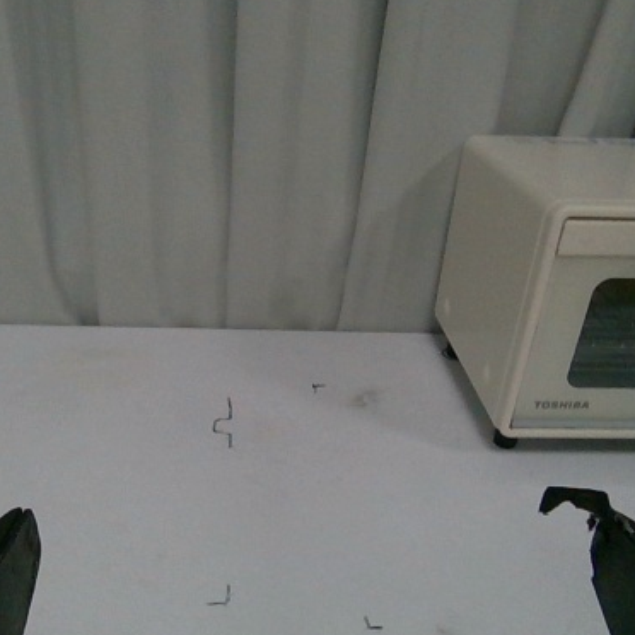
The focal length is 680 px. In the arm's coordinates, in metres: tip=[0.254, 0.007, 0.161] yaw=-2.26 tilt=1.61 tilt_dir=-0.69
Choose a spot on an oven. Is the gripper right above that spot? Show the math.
Oven: pixel (617, 292)
Going straight down, the gripper lands: below the image
Offset right in the image ≈ 0.248 m
Offset up in the image ≈ 0.343 m
Image right, in the arm's axes = (cos(yaw), sin(yaw)) = (cos(-2.26), sin(-2.26)) = (-0.636, -0.772)
Image up, in the arm's axes = (-sin(yaw), cos(yaw)) = (0.772, -0.636)
Move = offset right * image right + offset up * image up = 0.248 * (-0.636, -0.772) + 0.343 * (0.772, -0.636) = (0.107, -0.410) m
New position = tip + move = (0.254, 0.007) + (0.107, -0.410) = (0.361, -0.403) m
Distance to move = sqrt(0.107^2 + (-0.410)^2) = 0.424 m
Lined up (within 0.02 m)? 0.424 >= 0.02, so no
